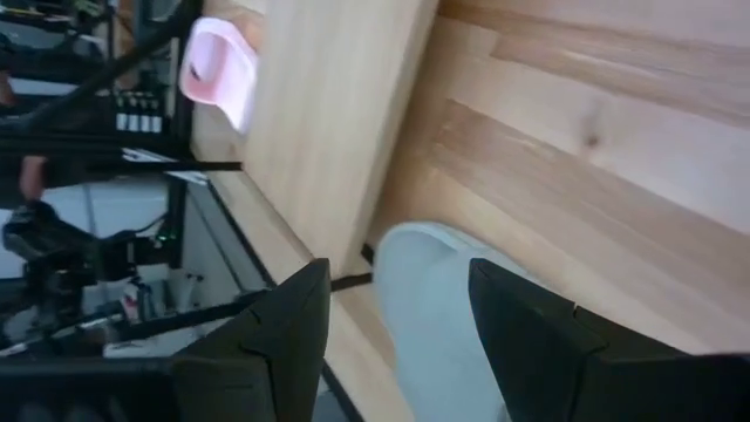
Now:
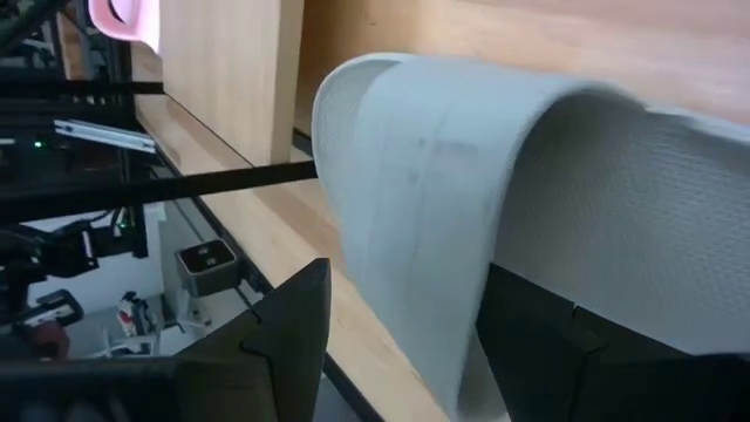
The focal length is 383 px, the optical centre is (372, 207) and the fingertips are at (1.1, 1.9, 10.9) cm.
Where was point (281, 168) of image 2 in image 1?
[351, 278]
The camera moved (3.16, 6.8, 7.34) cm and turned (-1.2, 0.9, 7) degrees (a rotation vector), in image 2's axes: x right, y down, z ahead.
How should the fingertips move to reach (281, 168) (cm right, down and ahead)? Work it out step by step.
Match in image 1: (351, 278)
Lens distortion: small
Without the rotation = (351, 278) rotated by (1.2, -0.9, -7) degrees = (353, 272)
Shift in y = 272 − 168 = 104 px
Pixels from centre = 272 − 207 = 65 px
Depth = (focal length × move down − pixels from centre × move ahead) ÷ shift = (383 × 6.8 − 65 × 7.34) ÷ 104 = (2604.4 − 477.1) ÷ 104 = 2127.3 ÷ 104 = 20.5 cm
Right of the camera = (x − centre x) × depth ÷ focal length = (281 − 372) × 20.5 ÷ 383 = -4.9 cm
Down from the camera = (y − centre y) × depth ÷ focal length = (168 − 207) × 20.5 ÷ 383 = -2.1 cm
From the fingertips = (right, down, depth) − fingertips = (-4.9, -2.1, 20.5) − (1.1, 1.9, 10.9) = (-6.0, -4.0, 9.6) cm
Is that point where the fingertips would close? no
